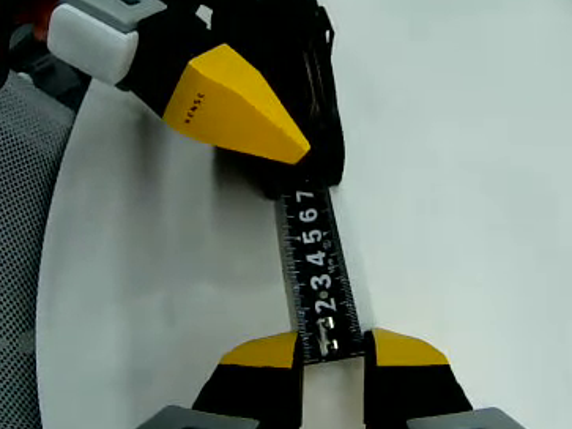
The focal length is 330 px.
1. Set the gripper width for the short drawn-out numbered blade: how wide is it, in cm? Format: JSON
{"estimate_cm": 2.2}
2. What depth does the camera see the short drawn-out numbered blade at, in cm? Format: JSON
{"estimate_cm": 10.7}
